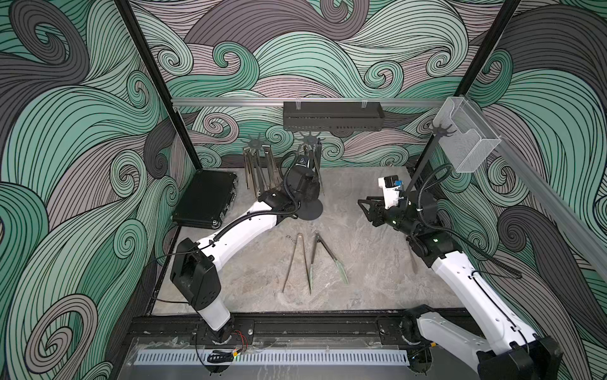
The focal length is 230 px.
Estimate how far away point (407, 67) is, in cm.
88.6
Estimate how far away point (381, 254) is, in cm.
93.0
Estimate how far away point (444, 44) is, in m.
0.812
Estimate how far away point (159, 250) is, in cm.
93.5
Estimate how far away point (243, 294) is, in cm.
83.2
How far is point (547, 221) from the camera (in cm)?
63.2
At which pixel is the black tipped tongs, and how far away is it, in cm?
(318, 146), 78.2 cm
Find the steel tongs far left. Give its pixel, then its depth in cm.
(249, 152), 73.2 cm
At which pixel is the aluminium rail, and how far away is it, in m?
(177, 103), 0.965 m
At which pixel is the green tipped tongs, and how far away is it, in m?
(317, 237), 0.964 m
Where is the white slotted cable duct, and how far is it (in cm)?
(194, 357), 71.0 cm
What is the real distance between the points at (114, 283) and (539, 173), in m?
1.290
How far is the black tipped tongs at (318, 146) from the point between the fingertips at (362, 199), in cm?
22.8
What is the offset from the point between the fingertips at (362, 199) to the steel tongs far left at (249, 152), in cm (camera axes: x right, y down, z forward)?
-36.3, -15.0, -1.5
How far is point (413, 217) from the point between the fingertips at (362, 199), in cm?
19.7
